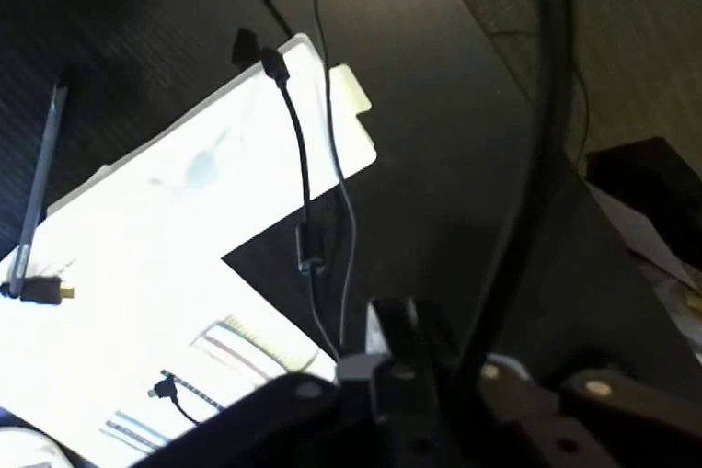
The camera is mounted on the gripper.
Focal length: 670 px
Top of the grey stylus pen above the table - 0.02 m.
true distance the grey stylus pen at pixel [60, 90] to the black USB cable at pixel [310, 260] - 0.21 m.
